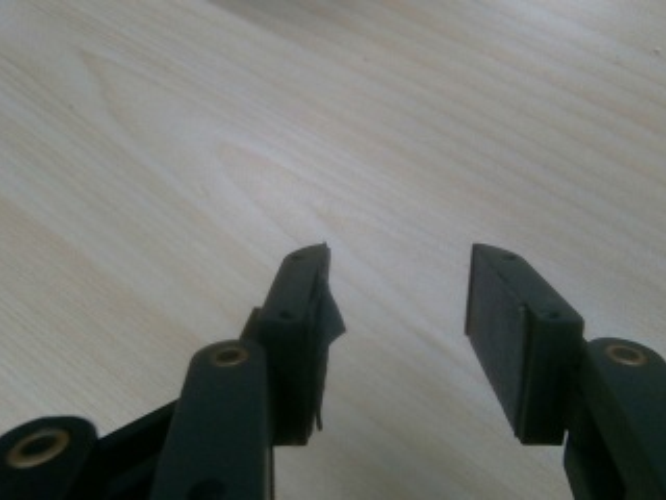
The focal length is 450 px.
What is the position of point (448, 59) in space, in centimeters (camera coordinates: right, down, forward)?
(4.7, -7.7, 18.0)

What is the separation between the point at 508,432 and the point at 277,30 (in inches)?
7.09

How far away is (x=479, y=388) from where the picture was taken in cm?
14.1

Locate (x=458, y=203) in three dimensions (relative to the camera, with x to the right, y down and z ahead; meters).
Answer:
(0.046, -0.017, 0.161)

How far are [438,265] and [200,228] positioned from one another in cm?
8.9

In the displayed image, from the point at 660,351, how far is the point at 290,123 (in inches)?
5.98

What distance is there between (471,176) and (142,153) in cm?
13.0

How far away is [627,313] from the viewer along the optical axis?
0.141 meters

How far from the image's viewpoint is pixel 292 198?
6.73 inches

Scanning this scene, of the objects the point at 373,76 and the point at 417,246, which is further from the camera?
the point at 373,76

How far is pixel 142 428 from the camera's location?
0.066m

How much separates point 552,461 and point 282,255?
109 millimetres

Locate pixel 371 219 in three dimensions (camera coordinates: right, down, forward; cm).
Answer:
(1.4, -1.1, 16.4)

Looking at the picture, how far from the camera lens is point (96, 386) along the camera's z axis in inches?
6.30

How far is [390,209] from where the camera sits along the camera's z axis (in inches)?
6.46

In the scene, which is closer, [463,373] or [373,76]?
[463,373]

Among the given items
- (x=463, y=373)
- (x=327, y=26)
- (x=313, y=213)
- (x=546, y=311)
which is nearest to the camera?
(x=546, y=311)

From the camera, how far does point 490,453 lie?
135mm

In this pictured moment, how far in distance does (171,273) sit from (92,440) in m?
0.114

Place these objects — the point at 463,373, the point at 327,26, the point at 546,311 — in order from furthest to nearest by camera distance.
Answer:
the point at 327,26
the point at 463,373
the point at 546,311

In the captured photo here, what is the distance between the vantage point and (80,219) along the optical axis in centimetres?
18.1

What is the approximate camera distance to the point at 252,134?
0.596 feet

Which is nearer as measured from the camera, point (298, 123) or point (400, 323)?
point (400, 323)
